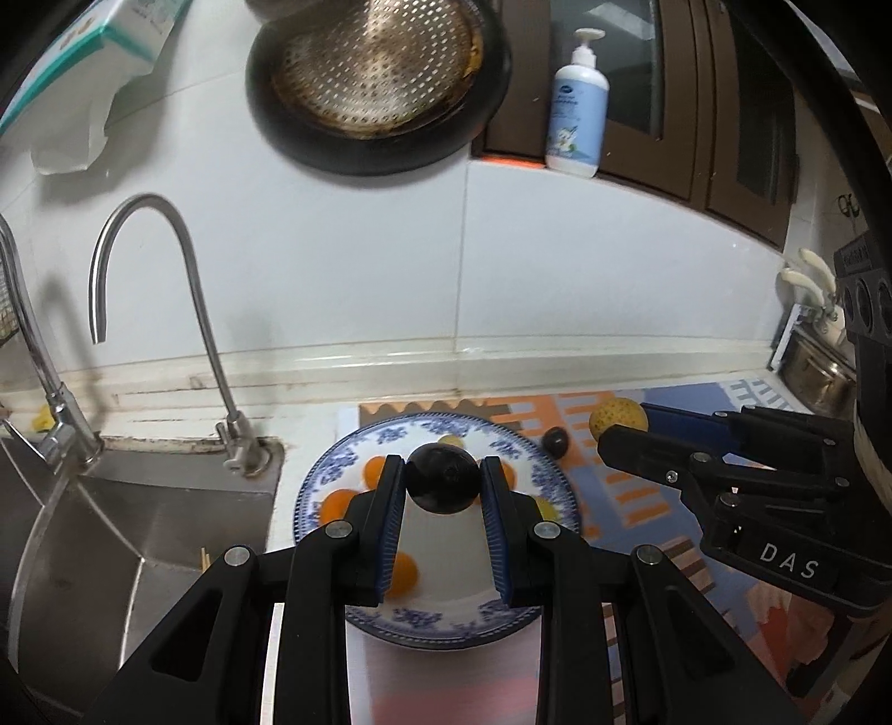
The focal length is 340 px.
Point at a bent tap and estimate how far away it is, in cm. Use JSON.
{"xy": [198, 290], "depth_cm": 19.5}
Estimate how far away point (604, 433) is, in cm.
13.4
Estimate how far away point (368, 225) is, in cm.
28.4
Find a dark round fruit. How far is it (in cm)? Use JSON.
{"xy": [444, 483], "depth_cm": 11.2}
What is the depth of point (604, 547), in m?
0.22
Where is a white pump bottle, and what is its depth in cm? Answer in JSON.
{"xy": [577, 106], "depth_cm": 24.2}
